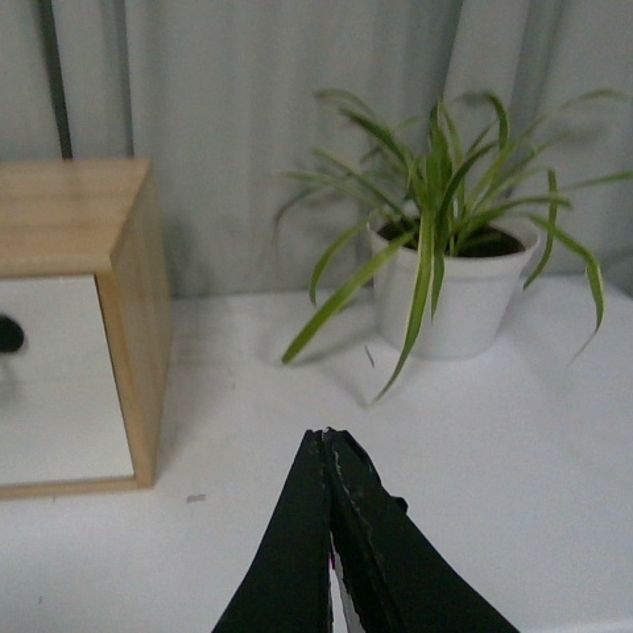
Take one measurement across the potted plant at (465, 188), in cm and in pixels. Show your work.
True size ≈ 29.4 cm
Edge pixels: (465, 96), (466, 356)
Apparent size = √((466 − 465)² + (356 − 96)²) = 260 px
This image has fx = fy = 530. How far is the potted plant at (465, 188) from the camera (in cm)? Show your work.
Distance = focal length × true size ÷ apparent size = 530 × 29.4 ÷ 260 = 59.9 cm
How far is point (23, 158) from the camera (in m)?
0.578
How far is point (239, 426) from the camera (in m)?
0.509
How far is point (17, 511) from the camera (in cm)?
42.4
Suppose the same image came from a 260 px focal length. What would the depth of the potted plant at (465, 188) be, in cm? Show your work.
Distance = focal length × true size ÷ apparent size = 260 × 29.4 ÷ 260 = 29.4 cm
